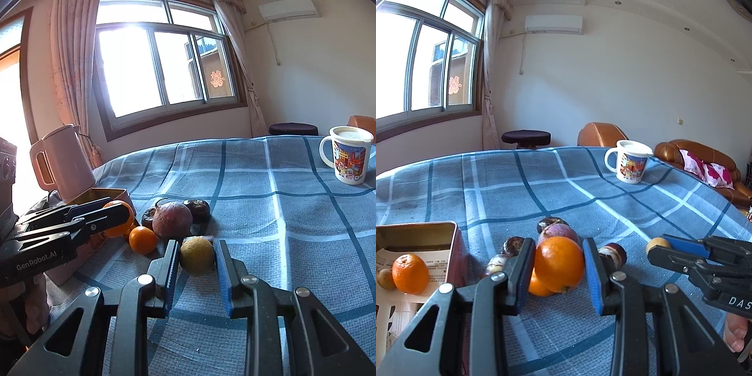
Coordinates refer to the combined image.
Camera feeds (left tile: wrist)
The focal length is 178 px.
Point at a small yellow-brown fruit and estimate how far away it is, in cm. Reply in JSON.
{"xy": [198, 256], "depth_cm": 10.9}
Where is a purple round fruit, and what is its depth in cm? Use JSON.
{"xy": [172, 220], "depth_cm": 20.1}
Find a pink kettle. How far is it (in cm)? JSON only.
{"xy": [63, 162], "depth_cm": 41.3}
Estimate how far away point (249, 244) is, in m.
0.19
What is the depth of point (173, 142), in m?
1.50
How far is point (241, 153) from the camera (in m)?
0.39
